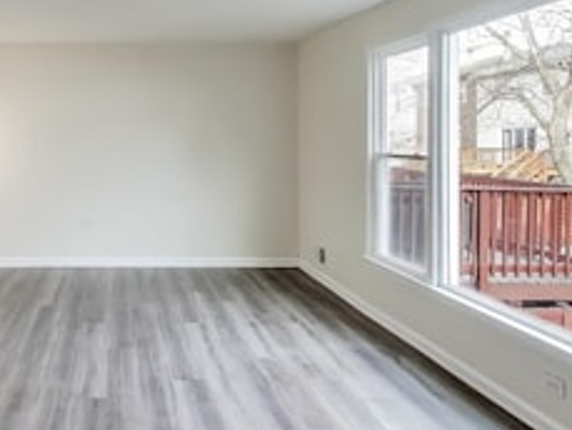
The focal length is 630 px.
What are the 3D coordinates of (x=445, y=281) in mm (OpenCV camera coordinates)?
(907, 400, 4391)

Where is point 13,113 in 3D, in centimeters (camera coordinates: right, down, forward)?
(-292, -109, 620)

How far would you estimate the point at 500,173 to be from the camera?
4080 millimetres

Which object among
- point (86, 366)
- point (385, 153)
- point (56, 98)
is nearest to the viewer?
point (86, 366)

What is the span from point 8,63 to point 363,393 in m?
4.88

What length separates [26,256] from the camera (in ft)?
20.9

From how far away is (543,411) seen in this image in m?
3.37

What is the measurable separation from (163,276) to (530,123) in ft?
12.3

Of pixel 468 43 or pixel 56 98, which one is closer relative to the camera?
pixel 468 43

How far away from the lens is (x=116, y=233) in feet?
21.7

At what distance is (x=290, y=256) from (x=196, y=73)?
7.28ft

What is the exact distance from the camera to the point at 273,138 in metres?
6.96

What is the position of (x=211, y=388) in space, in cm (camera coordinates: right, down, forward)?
(-45, 95, 351)

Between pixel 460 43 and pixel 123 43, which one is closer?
pixel 460 43

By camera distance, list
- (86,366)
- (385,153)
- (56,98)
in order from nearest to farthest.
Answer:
(86,366)
(385,153)
(56,98)

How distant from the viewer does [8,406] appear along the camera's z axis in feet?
9.86

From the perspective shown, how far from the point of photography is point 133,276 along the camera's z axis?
623cm

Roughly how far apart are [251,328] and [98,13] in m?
2.69

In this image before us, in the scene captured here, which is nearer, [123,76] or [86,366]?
[86,366]

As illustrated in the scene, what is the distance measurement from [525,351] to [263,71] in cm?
426

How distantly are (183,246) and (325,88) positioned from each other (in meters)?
2.20

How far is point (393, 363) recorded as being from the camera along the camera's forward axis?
13.8 ft

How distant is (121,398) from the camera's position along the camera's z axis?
325 centimetres
